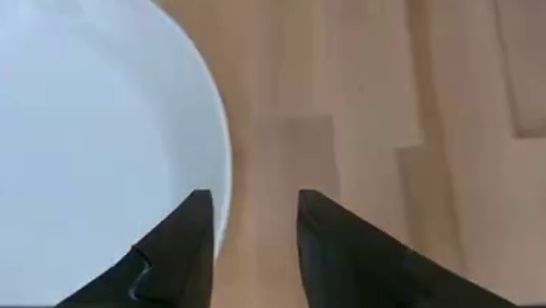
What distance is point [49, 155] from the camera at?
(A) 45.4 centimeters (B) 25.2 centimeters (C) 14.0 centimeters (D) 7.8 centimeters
B

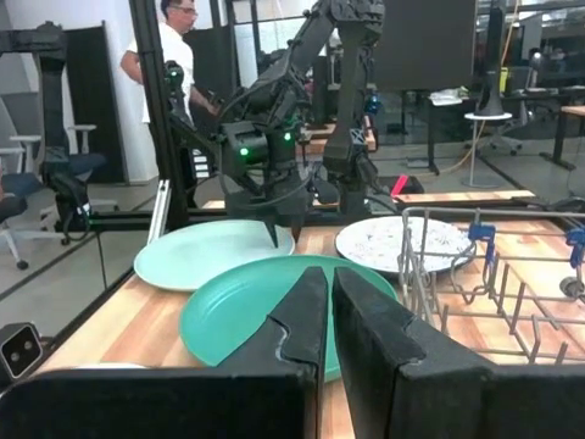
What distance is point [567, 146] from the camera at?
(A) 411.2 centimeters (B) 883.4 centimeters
A

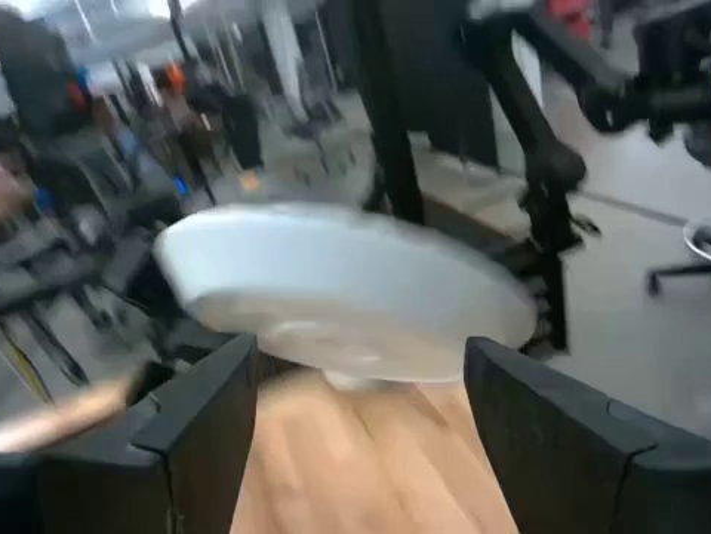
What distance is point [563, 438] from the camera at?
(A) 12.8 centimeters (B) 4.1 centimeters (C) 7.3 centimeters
C

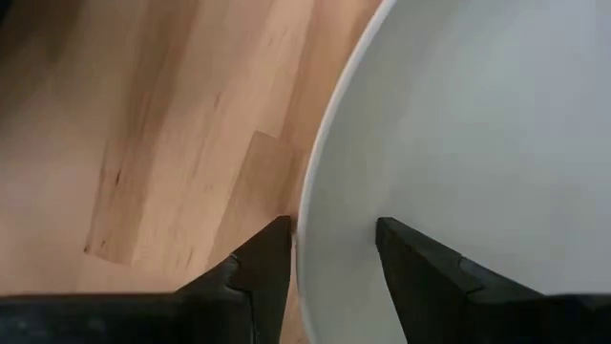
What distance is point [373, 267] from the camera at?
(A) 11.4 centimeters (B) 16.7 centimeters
A

